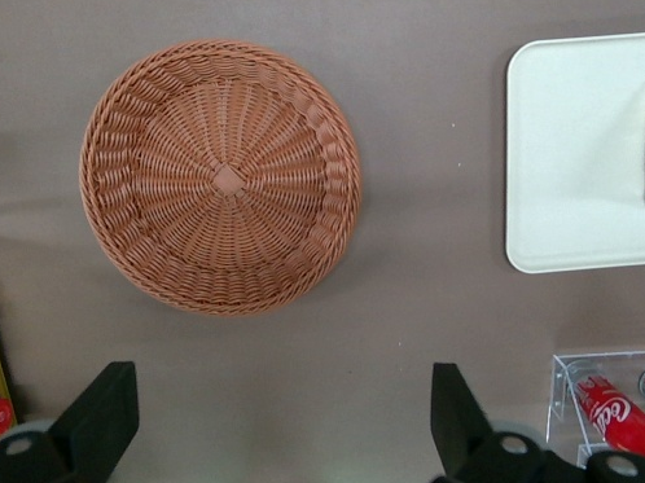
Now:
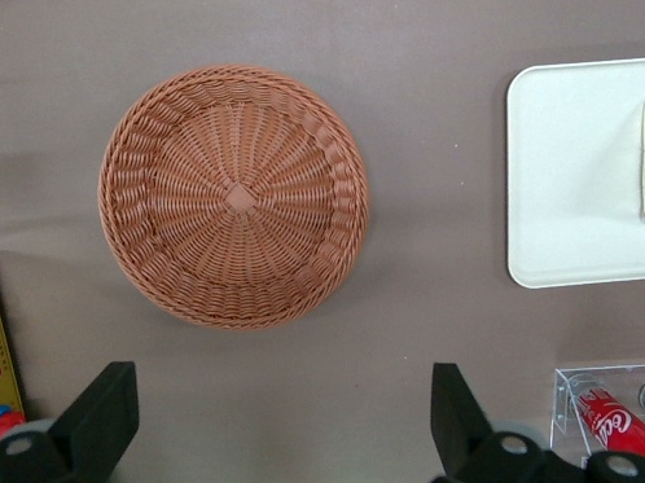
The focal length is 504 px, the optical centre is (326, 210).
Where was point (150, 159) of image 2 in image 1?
[134, 140]
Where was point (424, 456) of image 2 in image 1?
[420, 444]
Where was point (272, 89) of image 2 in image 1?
[260, 66]
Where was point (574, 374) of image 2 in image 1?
[572, 361]
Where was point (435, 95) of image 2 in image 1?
[432, 71]
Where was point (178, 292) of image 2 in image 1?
[164, 277]
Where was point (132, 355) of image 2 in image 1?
[121, 342]
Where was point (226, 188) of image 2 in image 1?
[213, 169]
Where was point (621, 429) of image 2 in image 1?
[619, 417]
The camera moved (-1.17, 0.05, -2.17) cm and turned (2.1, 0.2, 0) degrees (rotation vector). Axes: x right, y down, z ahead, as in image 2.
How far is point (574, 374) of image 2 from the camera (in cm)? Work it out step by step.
In image 1: (572, 361)
Lens distortion: small
Without the rotation = (572, 361) rotated by (-2.1, -0.2, 0) degrees = (573, 381)
Shift in y = 381 - 374 = 7 px, too small to triangulate
Depth by eye: about 64.8 cm
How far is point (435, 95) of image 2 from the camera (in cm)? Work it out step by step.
In image 1: (432, 71)
Lens distortion: small
Without the rotation = (432, 71) rotated by (-2.1, -0.2, 0) degrees = (429, 91)
Shift in x = 429 - 435 = -6 px, too small to triangulate
Depth by eye: about 57.8 cm
